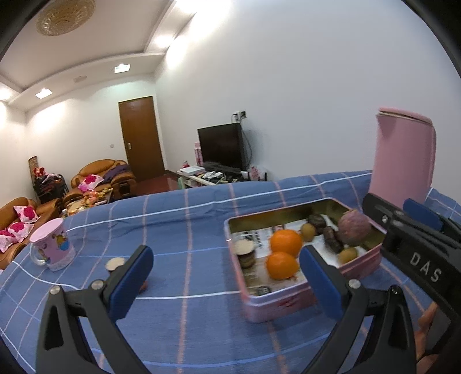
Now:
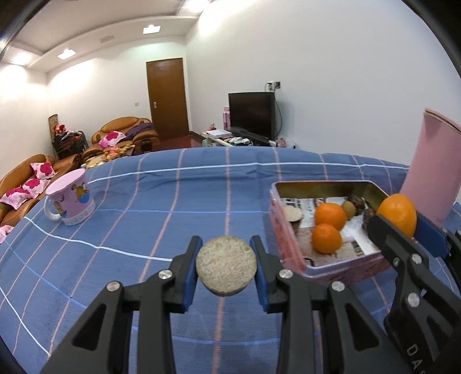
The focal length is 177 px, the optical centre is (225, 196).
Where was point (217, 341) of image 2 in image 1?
[180, 364]
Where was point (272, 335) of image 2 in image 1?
[229, 358]
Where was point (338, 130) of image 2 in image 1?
[306, 149]
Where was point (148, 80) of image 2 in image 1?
[121, 120]
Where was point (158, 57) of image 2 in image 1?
[129, 96]
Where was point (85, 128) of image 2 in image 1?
[64, 172]
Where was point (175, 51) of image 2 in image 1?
[145, 90]
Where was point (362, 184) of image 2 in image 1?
[322, 202]
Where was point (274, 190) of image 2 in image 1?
[226, 227]
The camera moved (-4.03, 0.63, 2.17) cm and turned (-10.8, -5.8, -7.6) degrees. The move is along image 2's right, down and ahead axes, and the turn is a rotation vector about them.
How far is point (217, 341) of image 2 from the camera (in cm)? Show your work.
In image 1: (180, 364)
Lens distortion: too large to triangulate
Estimated depth ≈ 11.0 cm
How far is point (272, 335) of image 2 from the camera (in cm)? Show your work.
In image 1: (229, 358)
Lens distortion: too large to triangulate
Estimated depth ≈ 11.1 cm
